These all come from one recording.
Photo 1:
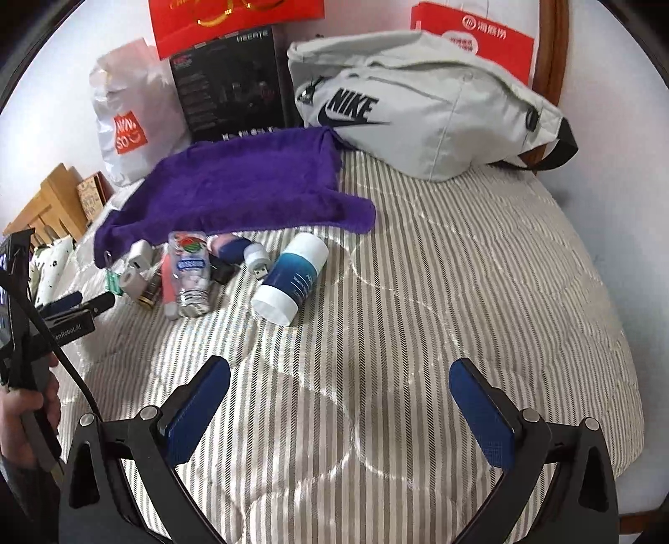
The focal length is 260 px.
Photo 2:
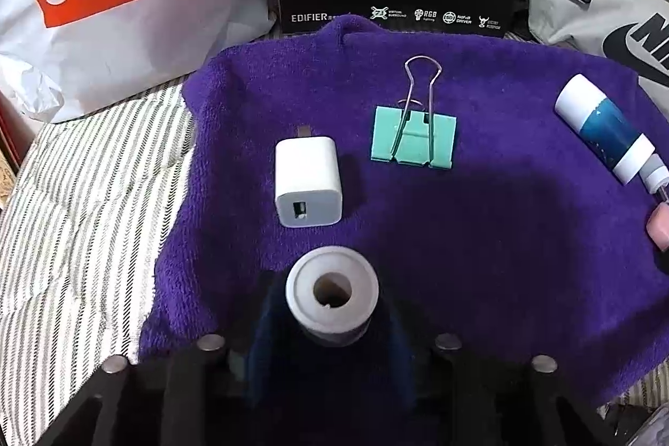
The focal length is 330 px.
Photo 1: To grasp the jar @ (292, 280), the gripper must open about 3.7cm.
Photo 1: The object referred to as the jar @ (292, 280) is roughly 8.1cm long.
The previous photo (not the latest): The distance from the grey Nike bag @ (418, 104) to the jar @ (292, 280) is 24.9cm.
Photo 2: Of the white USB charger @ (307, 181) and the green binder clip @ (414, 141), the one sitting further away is the green binder clip.
